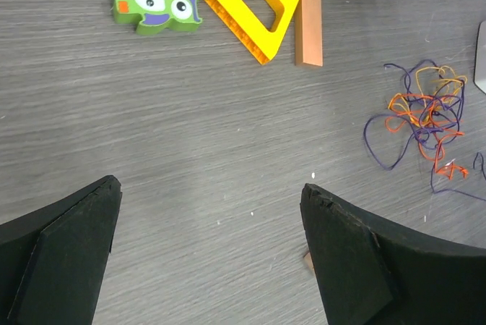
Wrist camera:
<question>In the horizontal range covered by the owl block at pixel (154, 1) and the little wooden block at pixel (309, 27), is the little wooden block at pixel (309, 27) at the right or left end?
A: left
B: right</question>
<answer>B</answer>
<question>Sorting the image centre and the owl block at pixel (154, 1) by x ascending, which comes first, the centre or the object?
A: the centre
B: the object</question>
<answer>B</answer>
